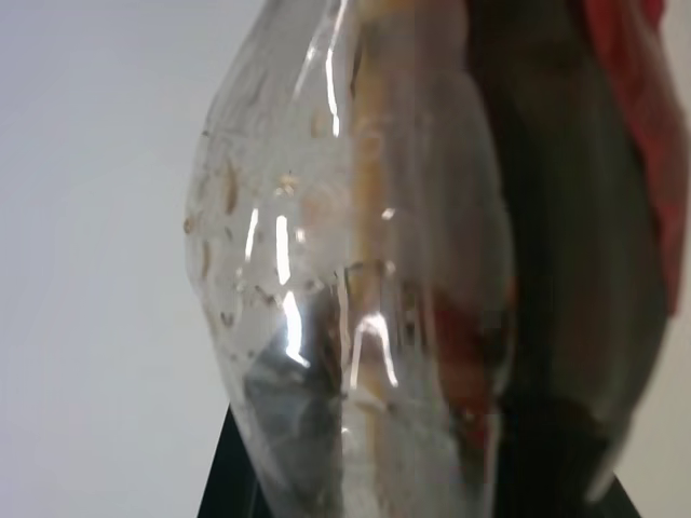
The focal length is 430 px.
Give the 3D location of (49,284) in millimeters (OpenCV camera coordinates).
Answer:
(-244, 18, 347)

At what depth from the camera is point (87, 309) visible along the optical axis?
1.131 ft

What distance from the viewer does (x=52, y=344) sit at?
351 millimetres

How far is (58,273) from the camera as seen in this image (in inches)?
13.60

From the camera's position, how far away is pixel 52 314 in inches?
13.73

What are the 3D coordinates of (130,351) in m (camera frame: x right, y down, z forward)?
(-0.175, 0.073, 0.343)

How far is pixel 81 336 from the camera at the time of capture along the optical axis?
0.35 metres

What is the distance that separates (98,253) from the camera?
340mm

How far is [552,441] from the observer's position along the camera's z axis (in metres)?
0.06

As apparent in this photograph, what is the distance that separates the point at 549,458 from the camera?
0.06 metres

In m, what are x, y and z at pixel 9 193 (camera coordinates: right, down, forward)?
(-0.276, -0.057, 0.345)

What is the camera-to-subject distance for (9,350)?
35.5 cm

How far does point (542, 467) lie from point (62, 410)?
408mm
